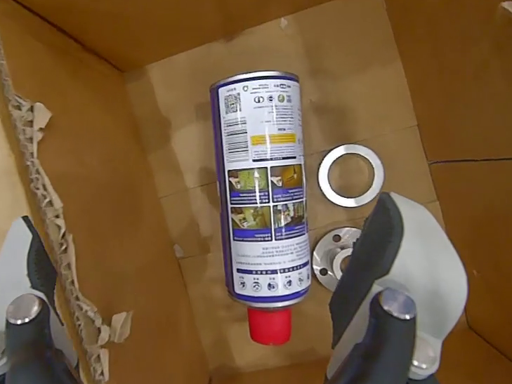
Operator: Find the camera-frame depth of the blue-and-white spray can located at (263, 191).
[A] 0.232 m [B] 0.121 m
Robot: [A] 0.232 m
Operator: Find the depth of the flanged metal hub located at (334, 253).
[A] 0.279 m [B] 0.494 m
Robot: [A] 0.279 m
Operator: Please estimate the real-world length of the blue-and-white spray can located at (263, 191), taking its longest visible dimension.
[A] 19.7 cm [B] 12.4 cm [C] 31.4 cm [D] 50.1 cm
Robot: [A] 19.7 cm
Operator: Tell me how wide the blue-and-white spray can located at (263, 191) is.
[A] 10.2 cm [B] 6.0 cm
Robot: [B] 6.0 cm
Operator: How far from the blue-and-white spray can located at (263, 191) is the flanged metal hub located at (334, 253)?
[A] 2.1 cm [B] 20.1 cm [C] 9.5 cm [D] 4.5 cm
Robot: [C] 9.5 cm
